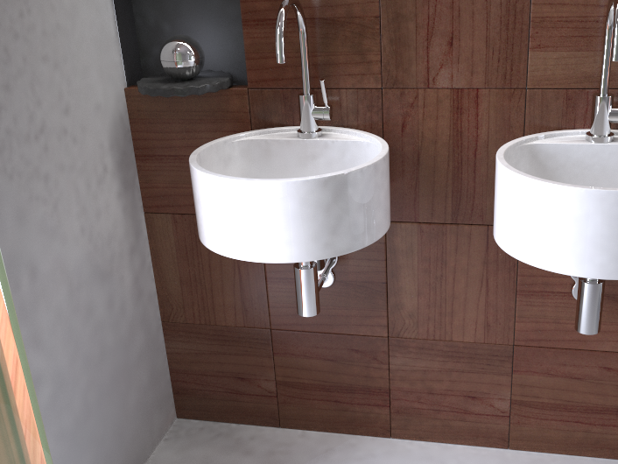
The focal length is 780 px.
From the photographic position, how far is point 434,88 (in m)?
1.72

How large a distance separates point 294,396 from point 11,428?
6.06ft

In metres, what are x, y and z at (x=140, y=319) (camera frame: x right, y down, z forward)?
(-0.43, 0.23, 2.02)

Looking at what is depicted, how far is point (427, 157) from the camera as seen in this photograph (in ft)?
5.82

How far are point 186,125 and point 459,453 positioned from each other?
1.10m

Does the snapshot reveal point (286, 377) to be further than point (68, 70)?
Yes

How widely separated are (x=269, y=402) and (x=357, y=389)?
0.26 meters

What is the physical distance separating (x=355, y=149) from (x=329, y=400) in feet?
2.43

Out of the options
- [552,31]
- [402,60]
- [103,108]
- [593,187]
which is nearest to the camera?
[593,187]

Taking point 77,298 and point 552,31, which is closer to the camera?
point 552,31

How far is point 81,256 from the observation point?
1.75 metres

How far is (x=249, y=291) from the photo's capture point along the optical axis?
2031 mm

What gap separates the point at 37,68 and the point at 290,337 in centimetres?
91

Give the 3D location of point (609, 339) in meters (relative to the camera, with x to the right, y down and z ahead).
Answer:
(0.72, 0.26, 1.82)

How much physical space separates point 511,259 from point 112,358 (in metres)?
0.99

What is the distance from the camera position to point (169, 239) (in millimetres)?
2034

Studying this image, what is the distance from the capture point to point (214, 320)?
2.09 meters

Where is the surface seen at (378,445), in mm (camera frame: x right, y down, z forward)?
(188, 576, 2071)

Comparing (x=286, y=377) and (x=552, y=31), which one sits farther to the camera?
(x=286, y=377)

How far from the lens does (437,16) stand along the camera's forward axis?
5.43 feet

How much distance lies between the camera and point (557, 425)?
1.94m

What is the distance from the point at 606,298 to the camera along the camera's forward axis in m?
1.79

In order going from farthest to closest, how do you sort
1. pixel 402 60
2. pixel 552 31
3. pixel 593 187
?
pixel 402 60, pixel 552 31, pixel 593 187
